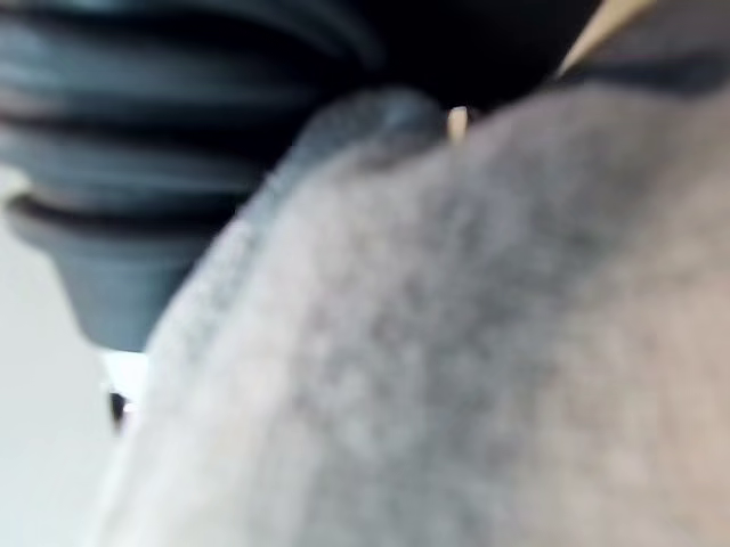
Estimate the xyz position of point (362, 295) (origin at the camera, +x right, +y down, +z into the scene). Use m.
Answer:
(0.001, 0.002, 0.057)

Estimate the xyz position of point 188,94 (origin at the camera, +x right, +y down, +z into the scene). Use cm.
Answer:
(-3.2, -3.7, 6.7)

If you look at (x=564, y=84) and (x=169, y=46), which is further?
(x=564, y=84)

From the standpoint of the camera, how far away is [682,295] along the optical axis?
0.142 feet

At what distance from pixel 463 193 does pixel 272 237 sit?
3.7 cm

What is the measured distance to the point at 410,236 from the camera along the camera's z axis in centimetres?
5.9

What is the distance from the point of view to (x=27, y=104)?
0.226ft

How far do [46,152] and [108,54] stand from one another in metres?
0.03

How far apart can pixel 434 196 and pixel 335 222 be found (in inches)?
0.74

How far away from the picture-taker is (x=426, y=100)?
2.63 inches

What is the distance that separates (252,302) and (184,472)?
1.20 inches

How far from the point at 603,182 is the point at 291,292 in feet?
0.20

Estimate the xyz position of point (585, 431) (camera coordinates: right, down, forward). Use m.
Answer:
(0.020, 0.013, 0.030)

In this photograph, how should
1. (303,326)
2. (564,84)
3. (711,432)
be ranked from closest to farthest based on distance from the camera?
(711,432) < (303,326) < (564,84)

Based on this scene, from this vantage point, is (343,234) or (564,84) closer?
(343,234)

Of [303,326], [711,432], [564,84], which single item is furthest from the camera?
[564,84]

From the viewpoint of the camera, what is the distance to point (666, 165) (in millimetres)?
70

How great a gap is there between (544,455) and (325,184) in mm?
51

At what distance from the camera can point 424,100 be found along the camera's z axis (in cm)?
6.7

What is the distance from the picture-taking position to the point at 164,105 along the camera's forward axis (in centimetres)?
6.8

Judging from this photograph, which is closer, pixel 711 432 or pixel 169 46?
pixel 711 432

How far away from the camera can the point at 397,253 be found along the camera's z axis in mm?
59

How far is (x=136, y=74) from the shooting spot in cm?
6.5
